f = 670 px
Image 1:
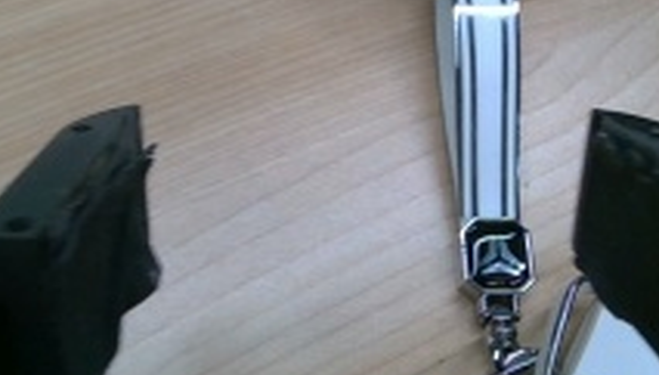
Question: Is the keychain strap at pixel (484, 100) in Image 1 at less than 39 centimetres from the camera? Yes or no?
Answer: Yes

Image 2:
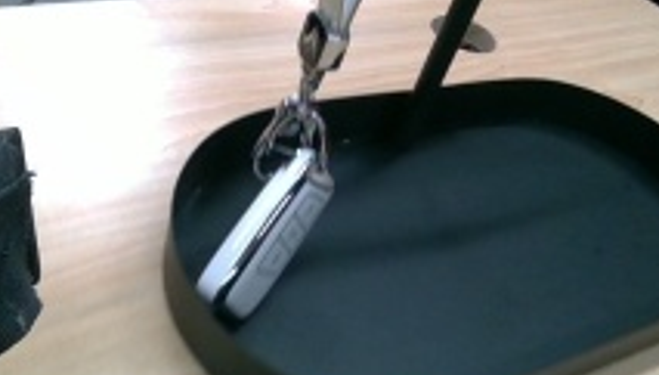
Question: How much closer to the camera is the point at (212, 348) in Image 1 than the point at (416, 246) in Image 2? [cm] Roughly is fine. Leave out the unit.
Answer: 16

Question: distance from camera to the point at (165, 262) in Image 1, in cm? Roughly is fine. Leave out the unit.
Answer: 16

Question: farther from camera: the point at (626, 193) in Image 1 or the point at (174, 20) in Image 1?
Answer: point at (174, 20) in Image 1

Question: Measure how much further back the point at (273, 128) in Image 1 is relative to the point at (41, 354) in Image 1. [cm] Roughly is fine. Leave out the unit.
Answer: 10

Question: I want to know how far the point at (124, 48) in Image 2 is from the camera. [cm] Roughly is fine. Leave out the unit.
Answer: 37

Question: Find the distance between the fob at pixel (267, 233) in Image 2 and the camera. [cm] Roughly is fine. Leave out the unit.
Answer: 24

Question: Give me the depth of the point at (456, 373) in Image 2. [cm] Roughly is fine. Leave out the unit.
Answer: 27

